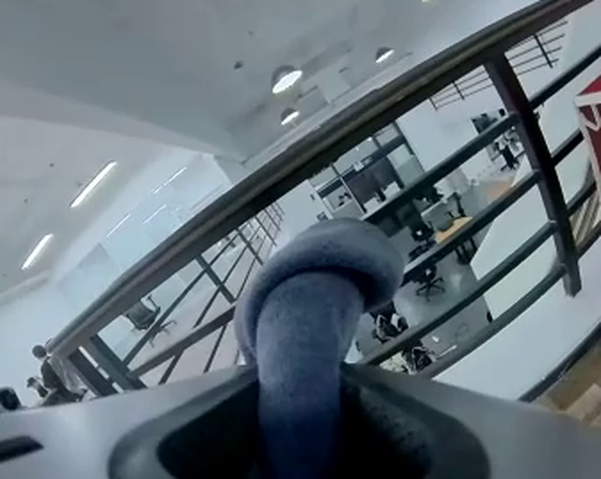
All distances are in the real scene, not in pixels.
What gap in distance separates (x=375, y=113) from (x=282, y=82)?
4016 millimetres

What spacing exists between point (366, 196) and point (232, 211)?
897.0 centimetres

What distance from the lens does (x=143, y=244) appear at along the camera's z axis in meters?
5.707

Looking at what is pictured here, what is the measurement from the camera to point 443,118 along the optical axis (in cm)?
798.1

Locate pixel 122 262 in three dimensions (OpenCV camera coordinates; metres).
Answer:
(-4.251, 0.572, 5.730)

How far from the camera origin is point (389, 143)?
28.882 ft

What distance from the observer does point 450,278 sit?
5.777 m

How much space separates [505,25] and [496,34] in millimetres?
63

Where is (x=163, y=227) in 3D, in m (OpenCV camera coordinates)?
(-3.107, -0.275, 5.698)

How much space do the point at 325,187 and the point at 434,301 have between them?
5251mm

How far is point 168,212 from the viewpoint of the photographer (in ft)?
18.692

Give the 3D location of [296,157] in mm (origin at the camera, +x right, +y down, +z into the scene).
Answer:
(-8, -199, 635)

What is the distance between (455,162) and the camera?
0.664 meters

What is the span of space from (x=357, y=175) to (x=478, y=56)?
8795mm

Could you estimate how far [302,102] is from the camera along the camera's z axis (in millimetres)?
7201

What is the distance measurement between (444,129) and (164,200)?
873.3cm

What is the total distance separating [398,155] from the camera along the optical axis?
888.5 centimetres

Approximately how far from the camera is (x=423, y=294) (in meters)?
5.903
